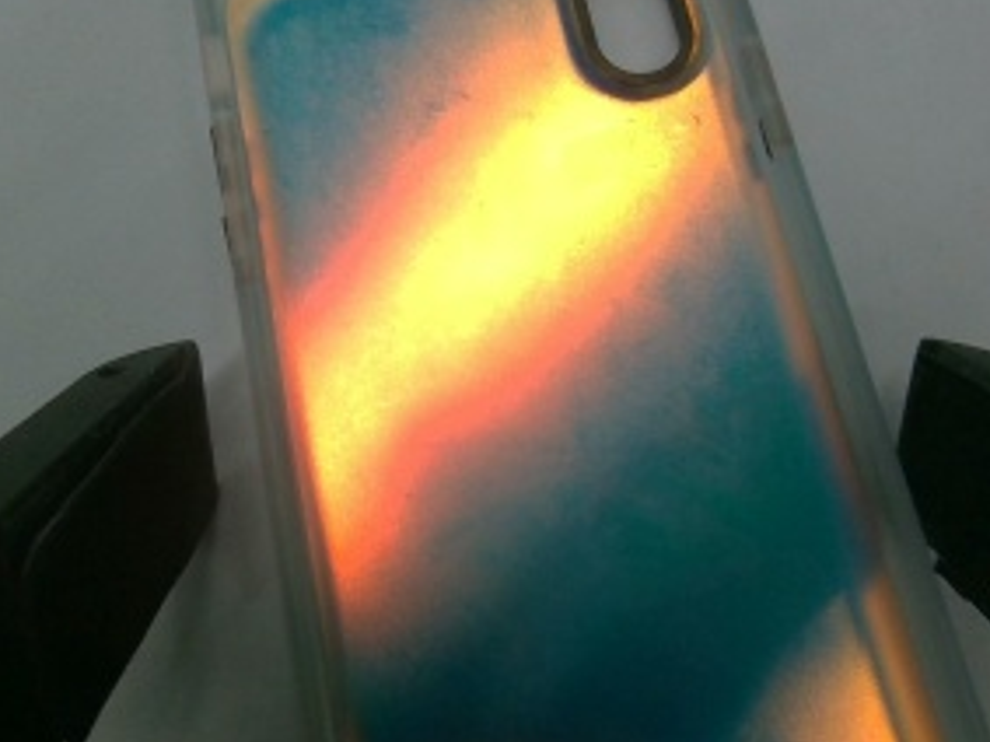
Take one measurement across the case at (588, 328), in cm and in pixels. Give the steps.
Physical span ≈ 8.1 cm
Edges: (254, 374), (840, 295)
Span in pixels = √((840 − 254)² + (374 − 295)²) = 591 px
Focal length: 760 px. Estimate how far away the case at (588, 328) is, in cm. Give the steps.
Depth = focal length × physical span / span in pixels = 760 × 8.1 / 591 = 10.4 cm
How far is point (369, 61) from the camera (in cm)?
11.2
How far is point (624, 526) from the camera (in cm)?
9.8
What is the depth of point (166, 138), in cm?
11.0
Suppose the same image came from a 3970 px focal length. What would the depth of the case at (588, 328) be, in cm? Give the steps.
Depth = focal length × physical span / span in pixels = 3970 × 8.1 / 591 = 54.4 cm
